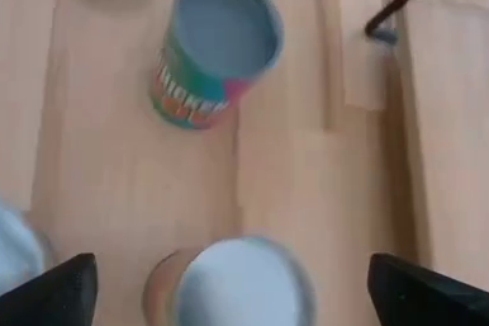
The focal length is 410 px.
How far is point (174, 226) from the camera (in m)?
0.279
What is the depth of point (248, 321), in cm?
18.2
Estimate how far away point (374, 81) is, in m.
0.347
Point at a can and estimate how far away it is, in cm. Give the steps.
Position in the image: (222, 47)
Edges: (165, 39), (268, 69)
Span in pixels = √((268 − 165)² + (69 − 39)²) = 107 px
Real span ≈ 5.9 cm
Depth = focal length × real span / span in pixels = 410 × 5.9 / 107 = 22.6 cm
